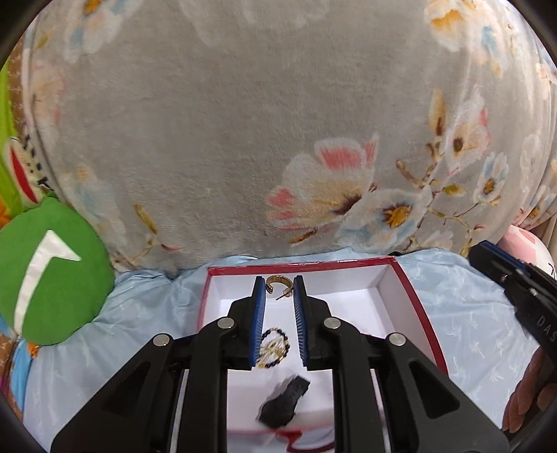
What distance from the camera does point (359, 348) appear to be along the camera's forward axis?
5.7 centimetres

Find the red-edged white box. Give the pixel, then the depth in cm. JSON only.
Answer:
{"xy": [400, 300], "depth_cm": 31.4}

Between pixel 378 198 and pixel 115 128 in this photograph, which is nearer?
pixel 115 128

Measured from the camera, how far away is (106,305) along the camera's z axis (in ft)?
1.069

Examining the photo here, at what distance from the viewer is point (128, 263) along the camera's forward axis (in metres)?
0.401

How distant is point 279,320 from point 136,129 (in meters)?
0.374

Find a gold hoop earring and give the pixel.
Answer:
[277, 284]

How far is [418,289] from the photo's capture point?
0.379 meters

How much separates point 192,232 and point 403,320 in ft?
1.314

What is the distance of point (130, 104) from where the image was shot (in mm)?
200

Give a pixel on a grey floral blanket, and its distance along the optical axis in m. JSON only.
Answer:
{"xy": [226, 122], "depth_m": 0.243}

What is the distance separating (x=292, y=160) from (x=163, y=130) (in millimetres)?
184

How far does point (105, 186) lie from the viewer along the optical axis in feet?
0.898

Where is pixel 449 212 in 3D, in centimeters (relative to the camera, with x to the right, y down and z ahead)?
(40.6, -3.2, 39.0)

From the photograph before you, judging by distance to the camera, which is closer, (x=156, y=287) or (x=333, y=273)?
(x=333, y=273)

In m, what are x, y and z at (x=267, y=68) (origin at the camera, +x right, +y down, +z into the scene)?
(-0.012, -0.183, 0.201)

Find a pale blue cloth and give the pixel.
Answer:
(469, 314)

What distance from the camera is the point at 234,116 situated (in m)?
0.240

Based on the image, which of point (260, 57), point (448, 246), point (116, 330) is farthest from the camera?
point (448, 246)

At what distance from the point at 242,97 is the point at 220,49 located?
0.229ft

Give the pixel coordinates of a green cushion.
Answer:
(48, 271)

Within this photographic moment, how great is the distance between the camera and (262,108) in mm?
235
